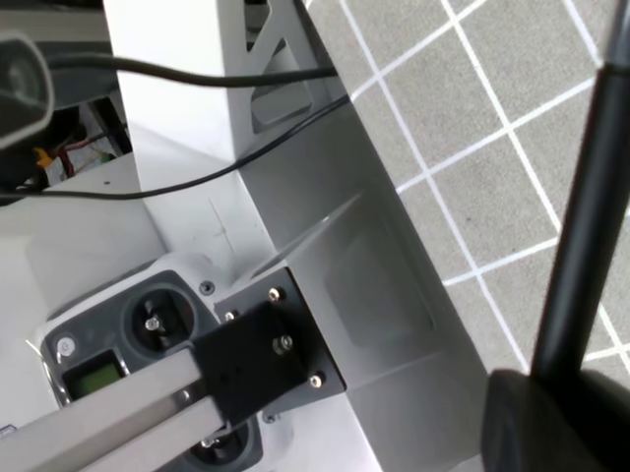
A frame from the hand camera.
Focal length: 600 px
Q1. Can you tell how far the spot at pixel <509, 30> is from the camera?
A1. approximately 27.6 cm

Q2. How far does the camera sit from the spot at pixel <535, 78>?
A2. approximately 27.4 cm

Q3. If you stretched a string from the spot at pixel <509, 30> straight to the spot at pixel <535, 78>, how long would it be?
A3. approximately 2.5 cm

